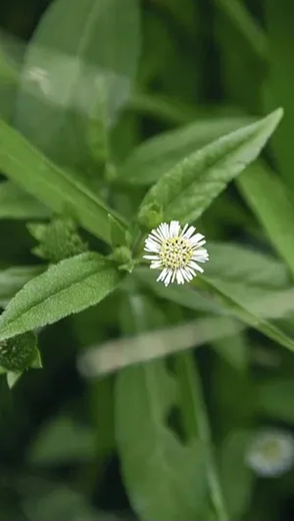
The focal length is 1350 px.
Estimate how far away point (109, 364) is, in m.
0.23
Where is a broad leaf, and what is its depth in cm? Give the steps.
Position in the image: (209, 171)
Edge pixels: (141, 206), (282, 115)
Size in pixels = √((282 - 141)² + (206 - 115)²) = 168 px
Actual size ≈ 2.3 cm
Distance = focal length × actual size / size in pixels = 1350 × 2.3 / 168 = 18.5 cm
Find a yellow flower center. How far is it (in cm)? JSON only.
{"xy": [176, 252], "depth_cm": 18.1}
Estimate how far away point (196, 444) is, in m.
0.23
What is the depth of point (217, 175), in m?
0.18
